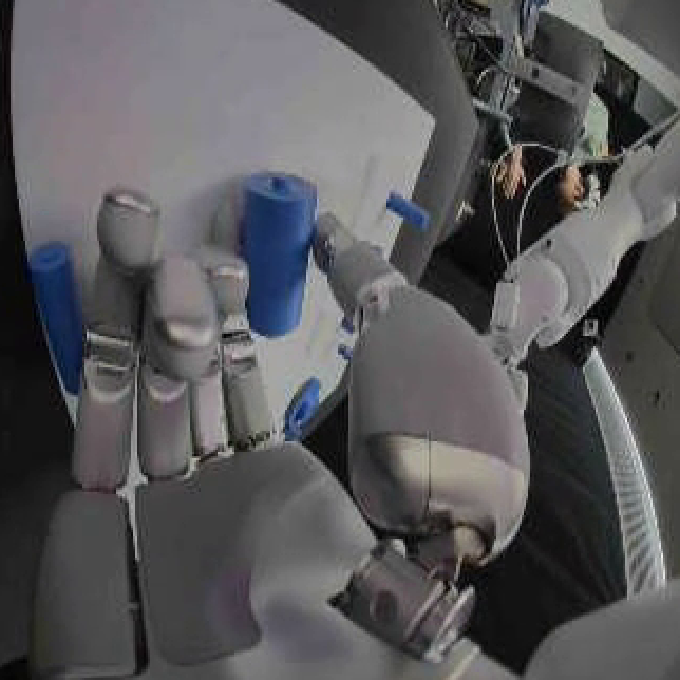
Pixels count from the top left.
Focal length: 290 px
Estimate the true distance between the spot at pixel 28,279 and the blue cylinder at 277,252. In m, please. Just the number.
0.107
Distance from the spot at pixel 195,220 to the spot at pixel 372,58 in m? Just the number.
0.154
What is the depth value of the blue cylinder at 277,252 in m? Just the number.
0.124
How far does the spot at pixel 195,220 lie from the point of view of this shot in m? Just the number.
0.112
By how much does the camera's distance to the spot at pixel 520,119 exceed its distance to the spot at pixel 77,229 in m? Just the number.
0.885
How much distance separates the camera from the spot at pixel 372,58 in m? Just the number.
0.158
